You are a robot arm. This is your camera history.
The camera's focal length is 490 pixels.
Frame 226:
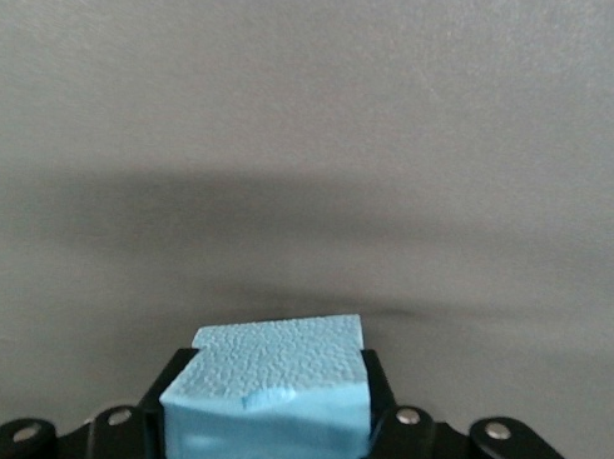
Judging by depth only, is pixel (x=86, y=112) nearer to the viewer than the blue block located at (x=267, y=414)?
No.
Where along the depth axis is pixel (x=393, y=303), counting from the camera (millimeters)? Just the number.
197
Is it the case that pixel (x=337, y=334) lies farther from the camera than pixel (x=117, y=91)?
No.
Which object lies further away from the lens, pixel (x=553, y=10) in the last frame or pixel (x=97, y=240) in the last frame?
pixel (x=97, y=240) in the last frame
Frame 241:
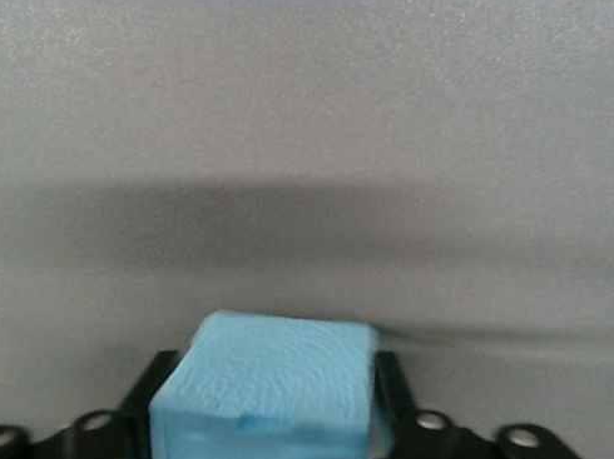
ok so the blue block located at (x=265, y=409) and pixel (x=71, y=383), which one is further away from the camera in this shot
pixel (x=71, y=383)
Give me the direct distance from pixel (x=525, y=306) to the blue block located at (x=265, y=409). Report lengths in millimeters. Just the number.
95
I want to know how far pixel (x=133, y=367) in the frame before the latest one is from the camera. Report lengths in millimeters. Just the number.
214
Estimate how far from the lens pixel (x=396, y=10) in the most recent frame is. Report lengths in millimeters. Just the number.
149
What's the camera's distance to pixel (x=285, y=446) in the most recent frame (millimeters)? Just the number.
127
